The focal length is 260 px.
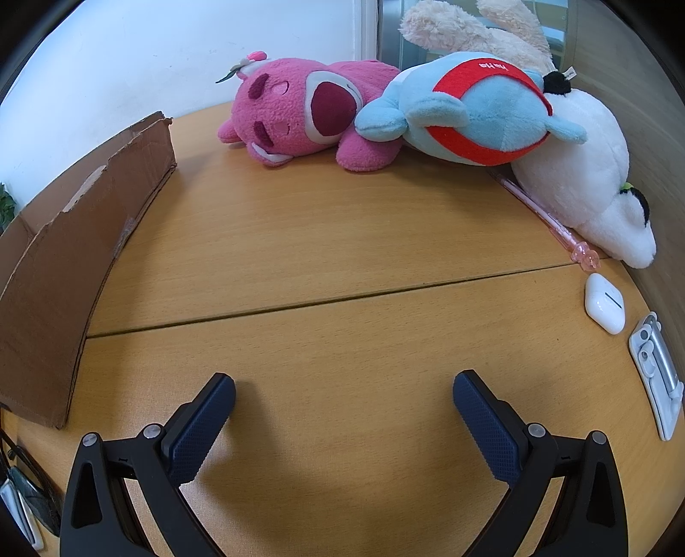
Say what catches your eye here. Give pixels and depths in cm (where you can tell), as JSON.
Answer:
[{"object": "blue plush", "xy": [475, 107]}, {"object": "bare wooden desk", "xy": [325, 239], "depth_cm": 17.0}, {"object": "pink plush", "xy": [300, 114]}, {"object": "earbud case", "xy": [604, 301]}, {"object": "cardboard box", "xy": [64, 257]}]

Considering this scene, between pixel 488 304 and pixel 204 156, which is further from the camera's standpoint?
pixel 204 156

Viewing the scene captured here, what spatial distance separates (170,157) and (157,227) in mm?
123

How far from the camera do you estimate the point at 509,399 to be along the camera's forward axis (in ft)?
0.342

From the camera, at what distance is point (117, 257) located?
0.544 ft

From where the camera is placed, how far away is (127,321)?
0.132m

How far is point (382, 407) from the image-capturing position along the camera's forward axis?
0.108 m

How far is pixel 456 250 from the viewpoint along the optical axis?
0.164 m

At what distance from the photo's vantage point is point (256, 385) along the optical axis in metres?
0.114

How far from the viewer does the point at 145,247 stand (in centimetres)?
17.5

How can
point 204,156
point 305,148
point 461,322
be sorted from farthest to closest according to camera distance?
point 204,156 → point 305,148 → point 461,322

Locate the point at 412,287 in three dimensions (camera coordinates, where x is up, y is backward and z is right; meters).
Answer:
(0.005, -0.147, 0.040)

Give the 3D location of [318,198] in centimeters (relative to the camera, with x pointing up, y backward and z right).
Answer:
(7.8, -20.0, -1.9)

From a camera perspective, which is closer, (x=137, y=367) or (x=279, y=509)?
(x=279, y=509)

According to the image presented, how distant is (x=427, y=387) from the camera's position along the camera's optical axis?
0.368 ft

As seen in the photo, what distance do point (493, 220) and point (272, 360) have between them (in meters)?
0.194

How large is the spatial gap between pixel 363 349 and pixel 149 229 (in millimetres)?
217

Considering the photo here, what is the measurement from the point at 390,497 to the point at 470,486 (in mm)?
36
